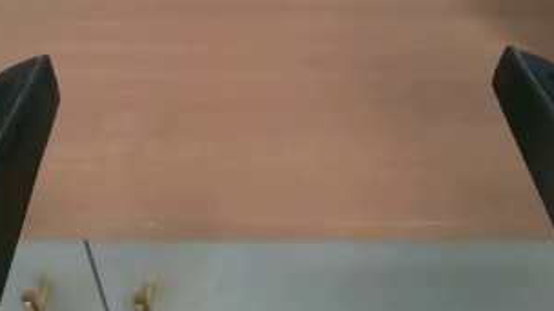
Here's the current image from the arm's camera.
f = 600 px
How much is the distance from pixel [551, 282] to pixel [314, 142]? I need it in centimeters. 20.5 cm
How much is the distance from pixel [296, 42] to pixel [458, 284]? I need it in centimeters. 23.3 cm
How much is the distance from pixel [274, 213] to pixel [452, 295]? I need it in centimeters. 17.2 cm
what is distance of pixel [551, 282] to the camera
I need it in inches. 17.8 in
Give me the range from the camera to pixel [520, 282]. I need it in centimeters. 45.0 cm
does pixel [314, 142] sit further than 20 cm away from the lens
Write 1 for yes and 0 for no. 1
